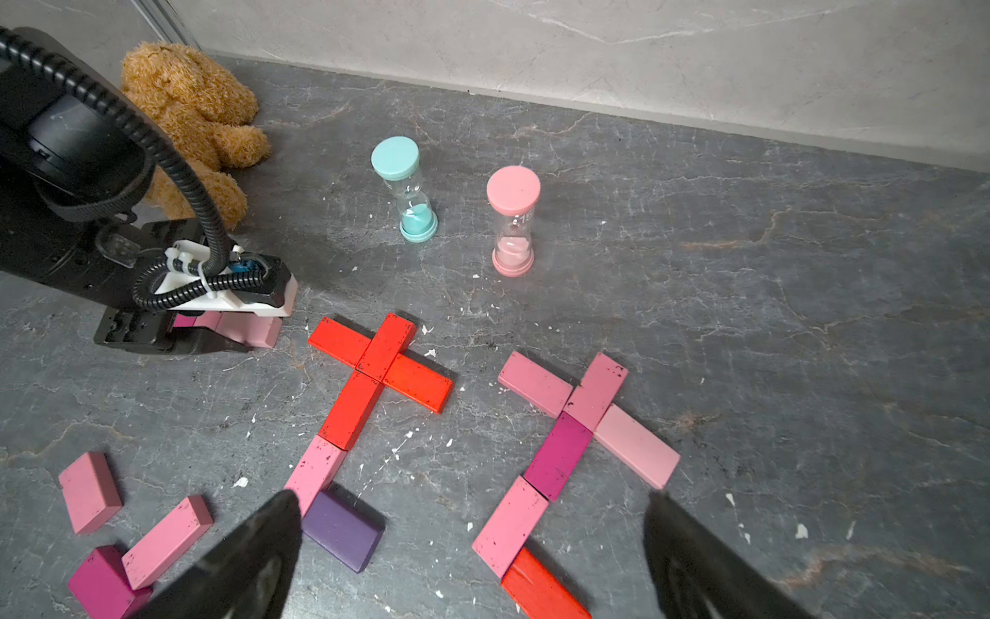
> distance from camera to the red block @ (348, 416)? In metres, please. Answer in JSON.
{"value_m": 0.306}
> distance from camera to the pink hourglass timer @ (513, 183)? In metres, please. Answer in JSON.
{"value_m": 0.285}
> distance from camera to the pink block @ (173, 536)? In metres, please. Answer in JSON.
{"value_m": 0.284}
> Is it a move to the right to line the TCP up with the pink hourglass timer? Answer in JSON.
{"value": true}
